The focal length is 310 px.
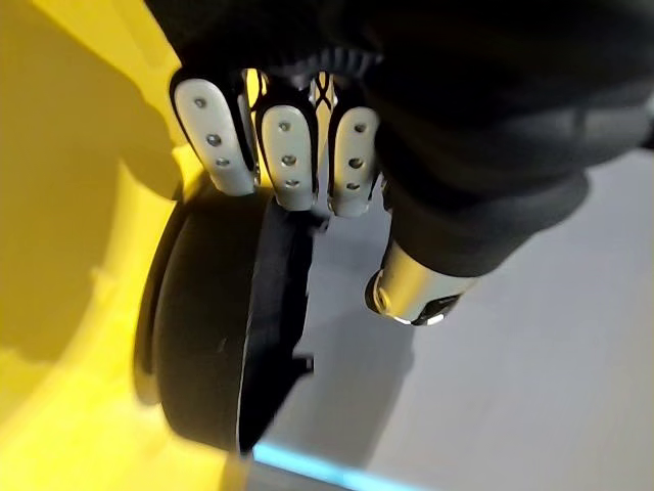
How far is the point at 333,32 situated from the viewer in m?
0.06

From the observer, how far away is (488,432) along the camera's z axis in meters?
0.68

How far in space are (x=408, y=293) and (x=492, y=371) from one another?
0.69 metres

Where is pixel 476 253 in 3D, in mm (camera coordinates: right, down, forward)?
(38, 0, 84)

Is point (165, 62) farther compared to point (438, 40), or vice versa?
point (165, 62)

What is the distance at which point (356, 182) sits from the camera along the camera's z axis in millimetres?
103

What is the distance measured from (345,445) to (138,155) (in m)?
0.77

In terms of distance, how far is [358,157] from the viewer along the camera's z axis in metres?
0.09

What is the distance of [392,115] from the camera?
0.06 metres

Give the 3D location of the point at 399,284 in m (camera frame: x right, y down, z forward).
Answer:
(0.025, 0.012, 0.123)

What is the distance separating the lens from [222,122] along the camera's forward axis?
0.09 metres

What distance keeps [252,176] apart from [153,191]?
69 millimetres

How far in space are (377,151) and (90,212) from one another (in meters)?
0.11

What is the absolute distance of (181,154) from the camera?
16.0 cm

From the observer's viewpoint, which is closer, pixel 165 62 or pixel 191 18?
pixel 191 18

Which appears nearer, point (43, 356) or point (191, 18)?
point (191, 18)

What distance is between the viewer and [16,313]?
0.335ft

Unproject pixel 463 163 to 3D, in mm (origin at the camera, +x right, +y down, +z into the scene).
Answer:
(25, -18, 60)

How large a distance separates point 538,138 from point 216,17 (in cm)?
6.8

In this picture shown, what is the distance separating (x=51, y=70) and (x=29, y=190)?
38mm

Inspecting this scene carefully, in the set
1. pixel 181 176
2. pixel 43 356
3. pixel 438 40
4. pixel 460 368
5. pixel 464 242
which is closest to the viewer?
pixel 438 40

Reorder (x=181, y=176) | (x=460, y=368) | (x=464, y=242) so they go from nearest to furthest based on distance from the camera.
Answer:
(x=464, y=242) → (x=181, y=176) → (x=460, y=368)

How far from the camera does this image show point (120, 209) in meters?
0.13
